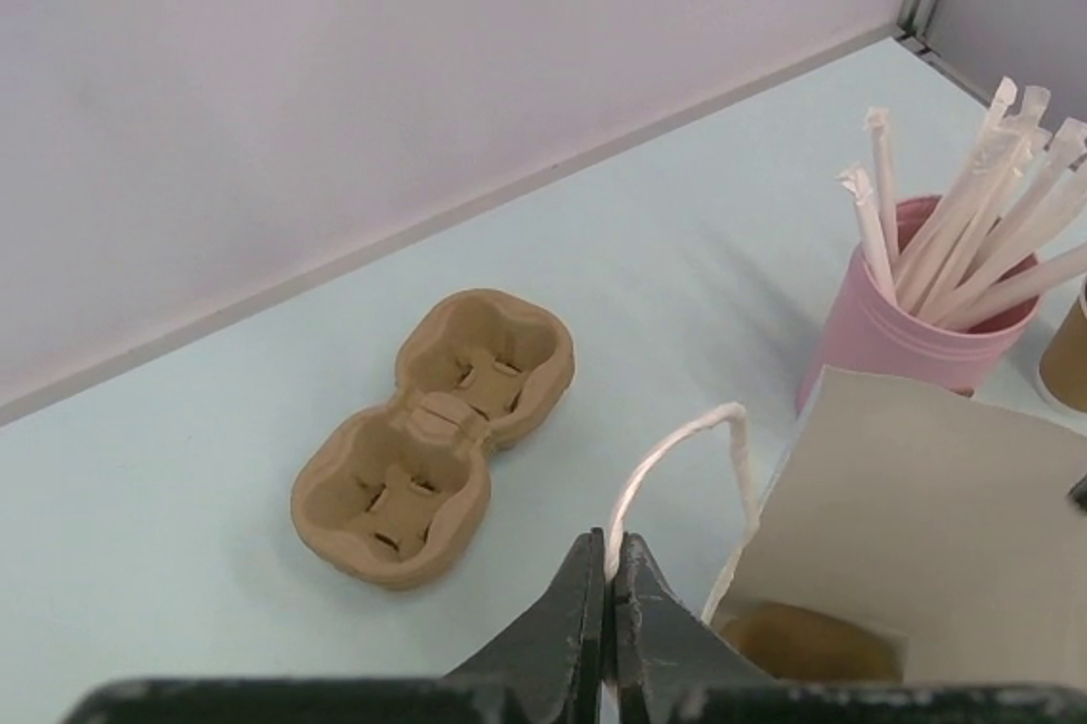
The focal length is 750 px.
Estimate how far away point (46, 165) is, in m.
0.453
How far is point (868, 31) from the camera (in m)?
0.800
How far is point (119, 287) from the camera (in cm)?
53.7
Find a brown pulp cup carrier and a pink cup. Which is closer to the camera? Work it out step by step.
Brown pulp cup carrier: at (388, 505), depth ≈ 48.3 cm
Pink cup: at (868, 335), depth ≈ 43.2 cm
Depths: 43.2 < 48.3
Answer: pink cup
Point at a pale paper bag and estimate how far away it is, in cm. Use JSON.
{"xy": [919, 520], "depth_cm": 31.7}
